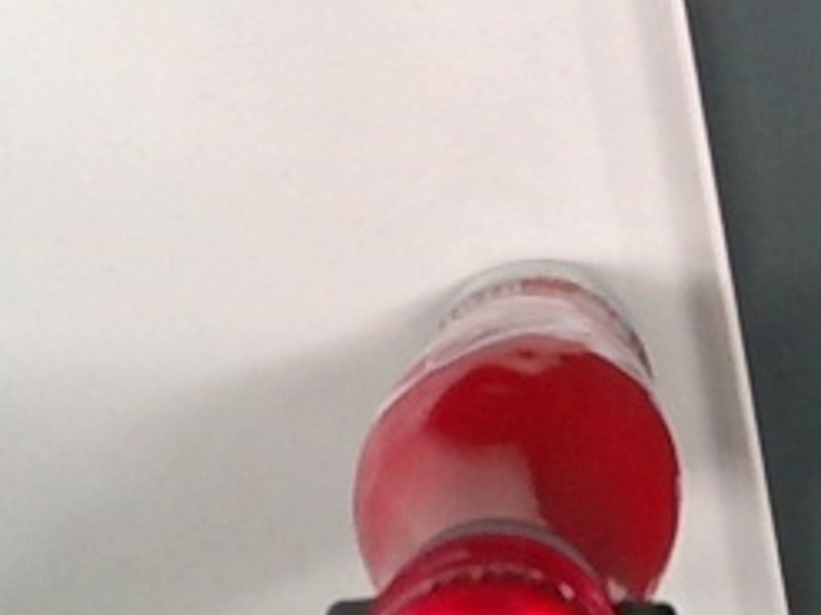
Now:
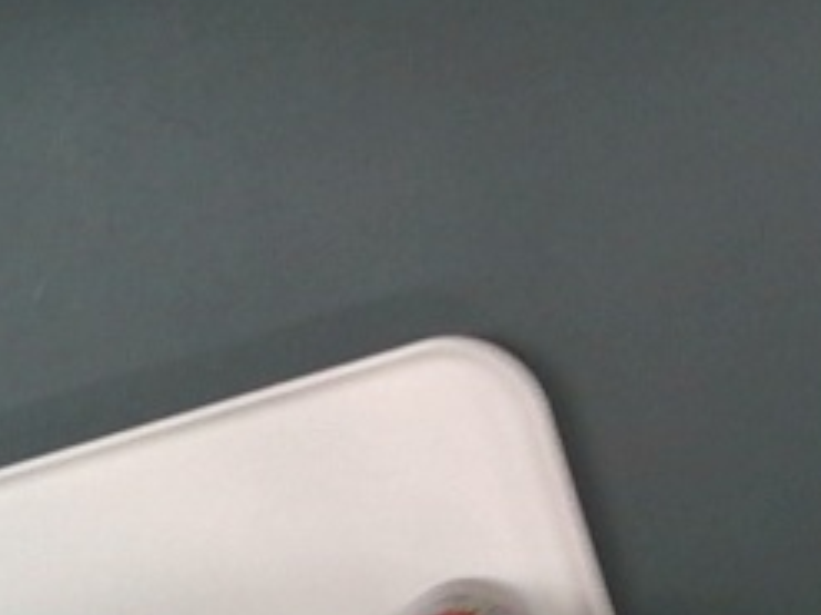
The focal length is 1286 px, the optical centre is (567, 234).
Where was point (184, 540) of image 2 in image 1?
[113, 93]
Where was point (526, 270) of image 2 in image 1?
out of view
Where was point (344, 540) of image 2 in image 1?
[352, 115]
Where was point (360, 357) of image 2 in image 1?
out of view
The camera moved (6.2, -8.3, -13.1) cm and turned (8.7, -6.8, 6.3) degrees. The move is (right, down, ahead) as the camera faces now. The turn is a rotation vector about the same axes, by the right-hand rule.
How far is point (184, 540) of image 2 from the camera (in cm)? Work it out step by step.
Same point in image 1: (113, 93)
Lens distortion: small
With the camera's turn undone = (113, 93) rotated by (-8.7, 6.8, -6.3) degrees = (278, 331)
Disparity in y = 331 - 540 = -209 px
Pixels from centre = 331 - 234 = 97 px
Depth = (focal length × move down - pixels from centre × move ahead) / disparity = (1286 × (-8.3) - 97 × (-13.1)) / (-209) = (-10673.8 - (-1270.7)) / (-209) = -9403.1 / (-209) = 45.0 cm
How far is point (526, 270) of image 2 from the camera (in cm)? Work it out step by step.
Same point in image 1: out of view, so can't triangulate
Estimated depth ≈ 43.4 cm
